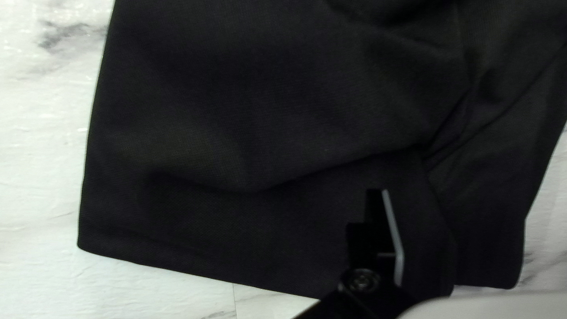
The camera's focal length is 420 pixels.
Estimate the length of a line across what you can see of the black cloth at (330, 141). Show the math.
Actual span: about 25.0 cm
Opposite edges: (87, 141), (556, 141)
Span in pixels = 556 - 87 = 469 px
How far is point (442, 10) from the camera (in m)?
0.199
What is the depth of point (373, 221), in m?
0.125
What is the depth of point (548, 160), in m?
0.250
